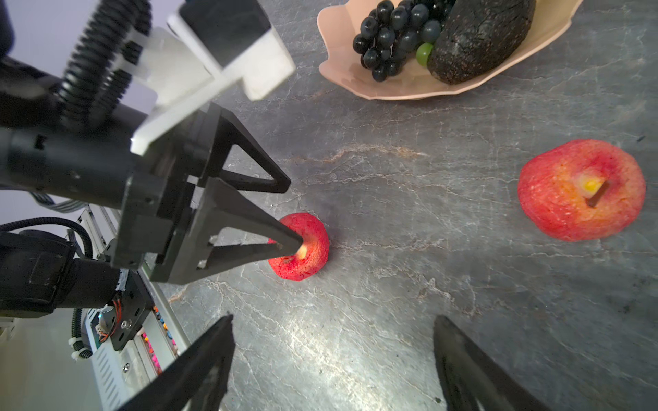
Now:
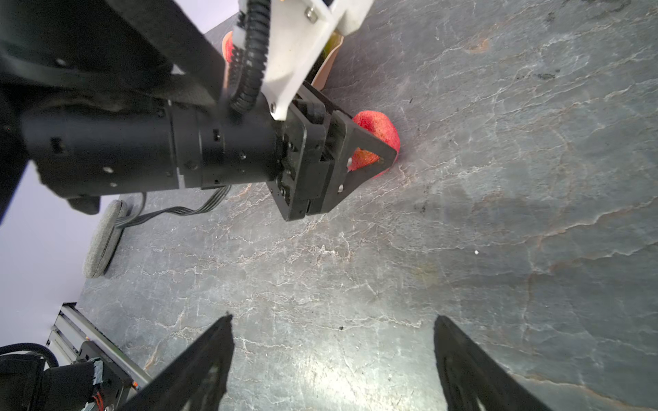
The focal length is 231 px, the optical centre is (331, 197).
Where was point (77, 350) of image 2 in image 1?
[105, 243]
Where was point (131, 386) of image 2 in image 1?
[151, 310]
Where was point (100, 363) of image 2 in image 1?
[125, 271]
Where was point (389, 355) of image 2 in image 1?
out of view
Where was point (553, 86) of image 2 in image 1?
out of view
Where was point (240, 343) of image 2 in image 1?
[287, 337]
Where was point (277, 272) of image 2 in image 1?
[355, 279]
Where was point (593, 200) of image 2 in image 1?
out of view
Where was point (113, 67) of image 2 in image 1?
moved
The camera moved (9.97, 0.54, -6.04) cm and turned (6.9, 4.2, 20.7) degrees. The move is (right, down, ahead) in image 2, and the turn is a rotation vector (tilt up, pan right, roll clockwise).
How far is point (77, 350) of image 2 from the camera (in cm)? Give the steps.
Same point in image 1: (105, 243)
Lens distortion: small, but non-square pixels can throw off triangulation
Estimated depth ≈ 45.7 cm
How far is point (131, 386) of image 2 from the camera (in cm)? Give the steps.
Same point in image 1: (151, 310)
Lens distortion: small, but non-square pixels can throw off triangulation
Estimated depth ≈ 34.3 cm
